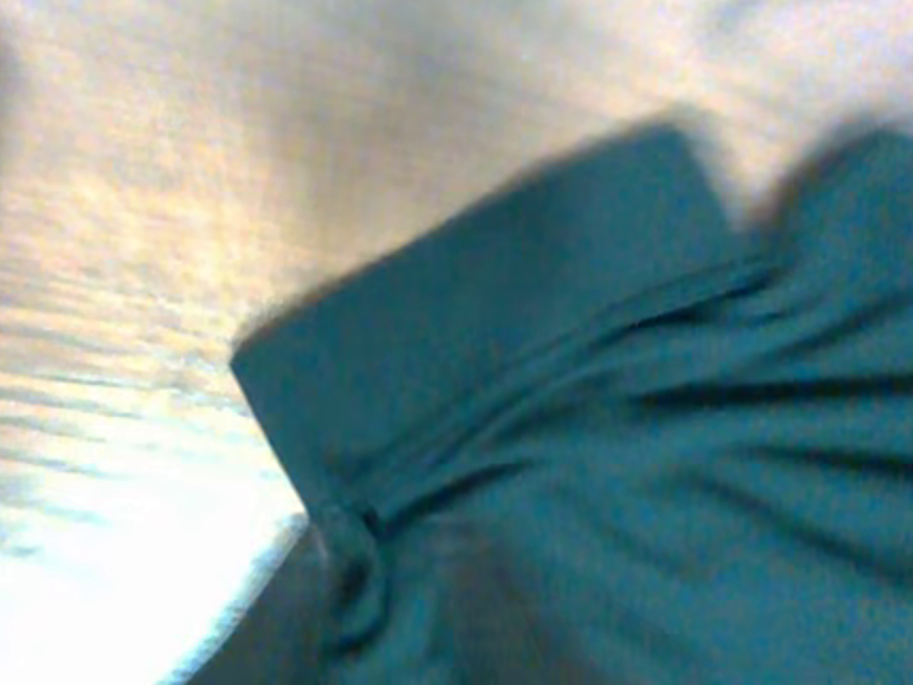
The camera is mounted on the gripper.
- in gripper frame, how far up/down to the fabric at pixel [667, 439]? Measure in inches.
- down: 4.0 inches
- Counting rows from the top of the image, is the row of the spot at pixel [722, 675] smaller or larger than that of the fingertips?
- larger
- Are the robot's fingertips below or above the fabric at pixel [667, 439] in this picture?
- below
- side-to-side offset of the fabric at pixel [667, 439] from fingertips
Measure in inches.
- right: 4.4 inches
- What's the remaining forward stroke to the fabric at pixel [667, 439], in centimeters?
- 15.7 centimeters
